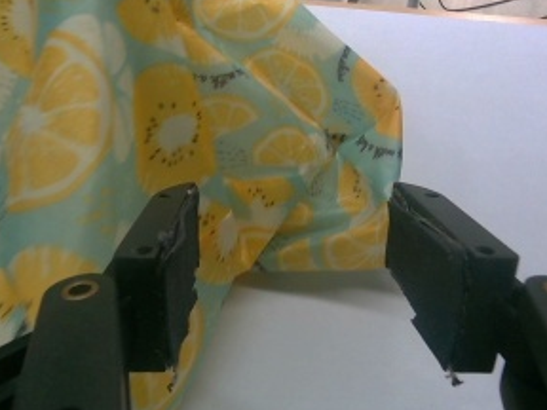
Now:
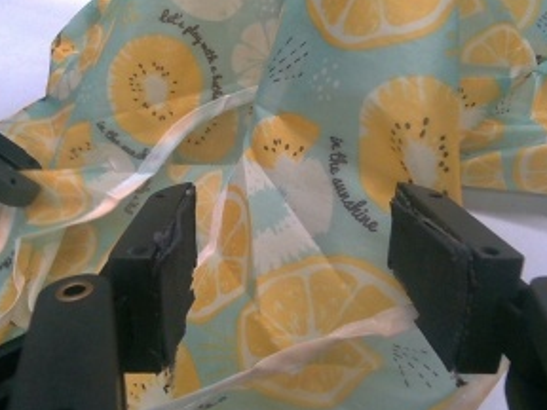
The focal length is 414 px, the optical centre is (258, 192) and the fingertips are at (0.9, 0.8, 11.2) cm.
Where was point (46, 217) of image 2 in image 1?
out of view
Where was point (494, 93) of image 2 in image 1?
[289, 191]
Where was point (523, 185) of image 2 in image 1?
[333, 268]
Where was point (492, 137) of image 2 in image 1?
[305, 222]
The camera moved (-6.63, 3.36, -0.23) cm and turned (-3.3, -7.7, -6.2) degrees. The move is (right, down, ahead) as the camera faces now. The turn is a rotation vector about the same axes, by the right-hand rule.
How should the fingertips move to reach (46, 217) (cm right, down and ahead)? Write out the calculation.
Match in image 1: out of view, so can't triangulate
Depth ≈ 19.9 cm
Right of the camera = (x - centre x) · depth / focal length = (46 - 258) · 19.9 / 414 = -10.2 cm
Down from the camera = (y - centre y) · depth / focal length = (217 - 192) · 19.9 / 414 = 1.2 cm
From the fingertips = (right, down, depth) - fingertips = (-10.2, 1.2, 19.9) - (0.9, 0.8, 11.2) = (-11.1, 0.4, 8.7) cm
Between the fingers? no
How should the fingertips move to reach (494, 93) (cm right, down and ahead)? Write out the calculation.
Match in image 1: (289, 191)
Lens distortion: small
Corrected for the turn = (289, 191) rotated by (3.3, 7.7, 6.2) degrees = (347, 173)
Parallax in x = 347 - 494 = -147 px
Pixels from centre = 347 - 258 = 89 px
Depth = (focal length · move right - pixels from centre · move ahead) / parallax = (414 · (-6.63) - 89 · (-0.23)) / (-147) = (-2744.82 - (-20.47)) / (-147) = -2724.35 / (-147) = 18.5 cm
Right of the camera ≈ 10.7 cm
Down from the camera ≈ -4.5 cm
From the fingertips = (right, down, depth) - fingertips = (10.7, -4.5, 18.5) - (0.9, 0.8, 11.2) = (9.8, -5.3, 7.3) cm
Between the fingers? no
